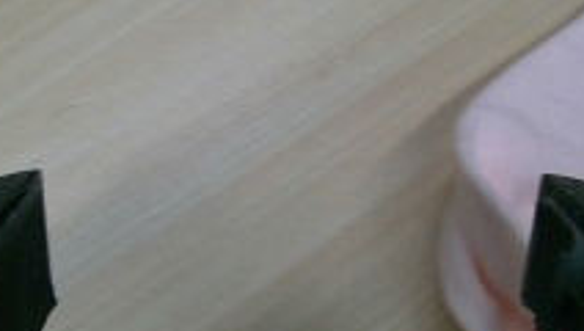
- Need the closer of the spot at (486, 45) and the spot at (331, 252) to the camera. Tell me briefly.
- The spot at (331, 252), I think.
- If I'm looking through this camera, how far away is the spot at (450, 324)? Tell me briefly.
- That's 6.0 inches.
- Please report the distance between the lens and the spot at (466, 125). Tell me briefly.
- Approximately 6.5 inches.
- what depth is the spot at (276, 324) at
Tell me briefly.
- Somewhere near 5.7 inches.
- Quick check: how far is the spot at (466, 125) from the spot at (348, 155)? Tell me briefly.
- Roughly 1.3 inches.
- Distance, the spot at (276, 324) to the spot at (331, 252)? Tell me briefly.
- Approximately 0.9 inches.
